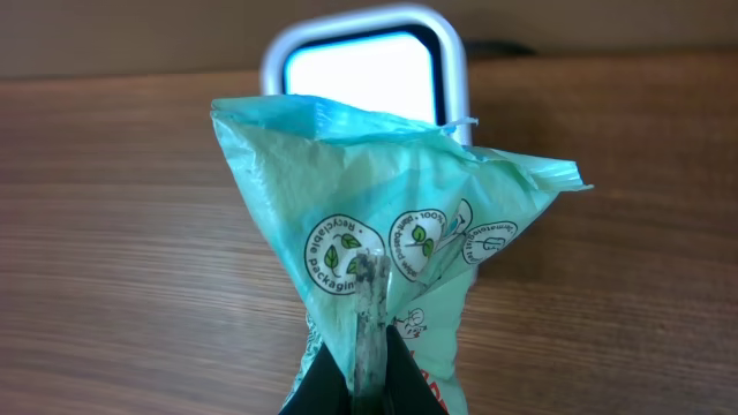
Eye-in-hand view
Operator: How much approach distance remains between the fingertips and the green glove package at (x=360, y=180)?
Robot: 0.007 m.
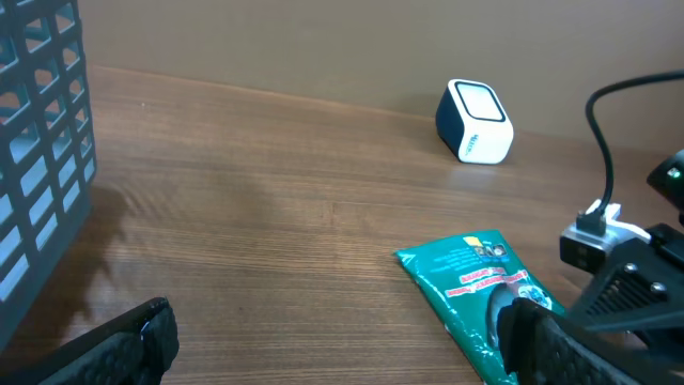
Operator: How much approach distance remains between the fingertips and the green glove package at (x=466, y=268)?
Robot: 0.190 m.
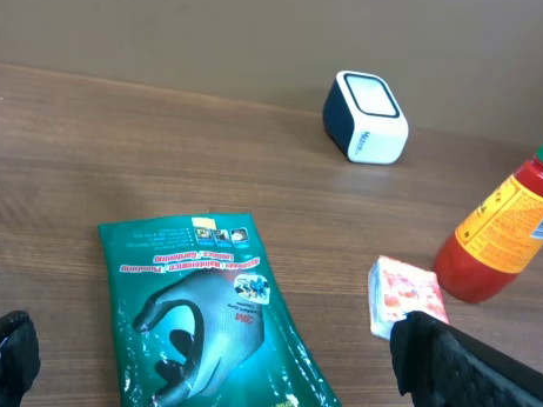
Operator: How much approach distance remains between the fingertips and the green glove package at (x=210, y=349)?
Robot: 0.106 m.
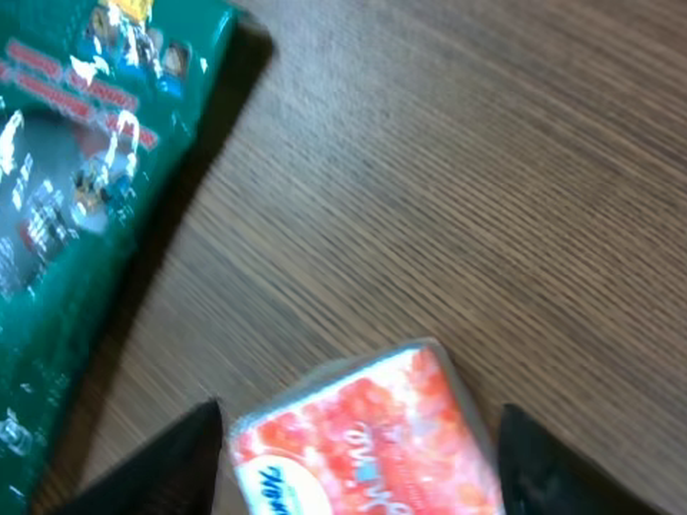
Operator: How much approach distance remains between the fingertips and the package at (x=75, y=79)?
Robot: 0.123 m.
